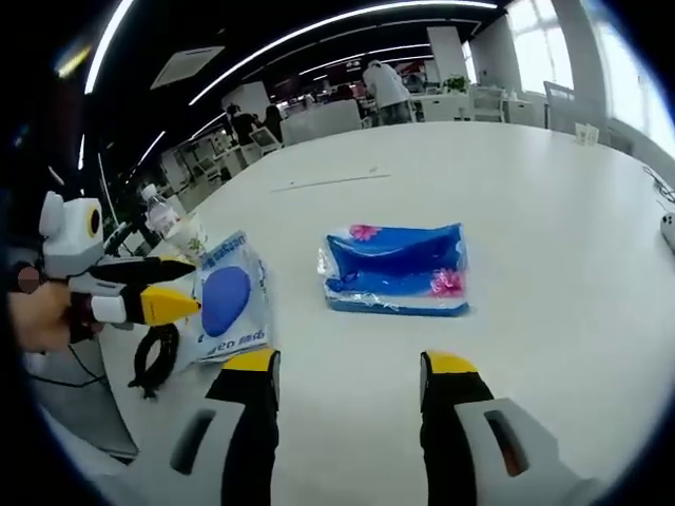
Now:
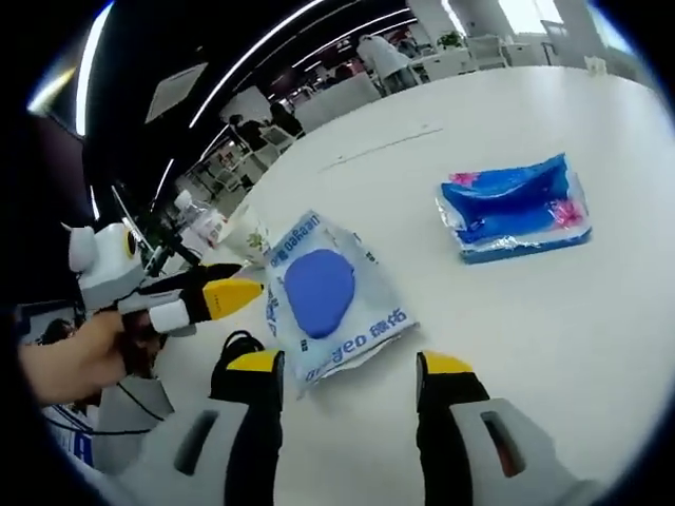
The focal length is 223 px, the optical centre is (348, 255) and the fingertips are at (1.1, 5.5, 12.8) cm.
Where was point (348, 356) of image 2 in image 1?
[218, 353]
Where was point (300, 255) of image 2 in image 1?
[222, 266]
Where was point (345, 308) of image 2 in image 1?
[234, 318]
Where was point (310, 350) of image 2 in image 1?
[203, 343]
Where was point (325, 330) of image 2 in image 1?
[217, 331]
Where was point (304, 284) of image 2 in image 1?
[216, 291]
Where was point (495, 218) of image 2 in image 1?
[371, 274]
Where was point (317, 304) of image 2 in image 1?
[219, 310]
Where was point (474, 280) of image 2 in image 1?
[330, 324]
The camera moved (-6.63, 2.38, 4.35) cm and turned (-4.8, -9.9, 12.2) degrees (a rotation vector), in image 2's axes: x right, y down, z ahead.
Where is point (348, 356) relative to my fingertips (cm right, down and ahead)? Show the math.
Same point in image 1: (218, 353)
Lens distortion: too large to triangulate
Depth: about 13.8 cm
Right of the camera: about 0.0 cm
Down from the camera: about 6.8 cm
From the fingertips = (right, down, depth) - fingertips = (0.0, 6.8, 13.8) - (1.1, 5.5, 12.8) = (-1.1, 1.3, 1.0) cm
Between the fingers? maybe
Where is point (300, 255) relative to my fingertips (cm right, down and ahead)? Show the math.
Same point in image 1: (222, 266)
Lens distortion: too large to triangulate
Depth: about 27.1 cm
Right of the camera: about -6.0 cm
Down from the camera: about 0.0 cm
From the fingertips = (right, down, depth) - fingertips = (-6.0, 0.0, 27.1) - (1.1, 5.5, 12.8) = (-7.1, -5.5, 14.3) cm
Between the fingers? no
